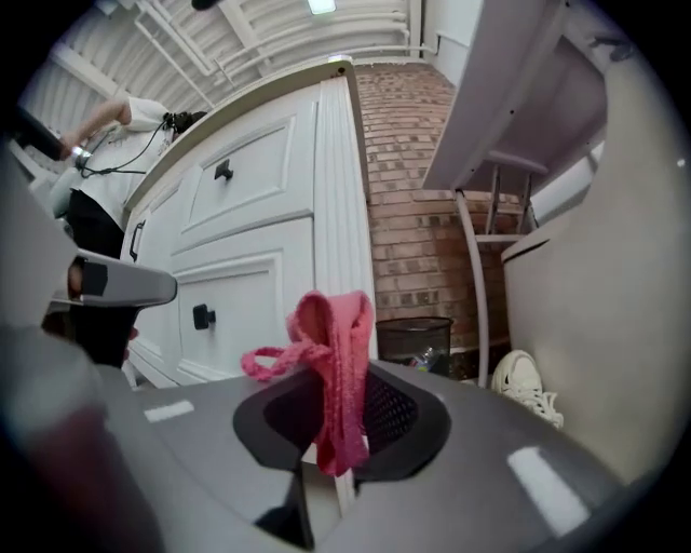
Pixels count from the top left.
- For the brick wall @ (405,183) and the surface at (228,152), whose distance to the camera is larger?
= brick wall @ (405,183)
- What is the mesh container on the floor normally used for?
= It is normally used for holding rubbish.
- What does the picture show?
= A wide-angle view from a gripper shows a pink cloth at its jaws, in front of a white cabinet, with a brick wall, a mesh bin and a white shoe beyond and a person at the left.
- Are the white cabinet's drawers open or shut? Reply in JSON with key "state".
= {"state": "shut"}
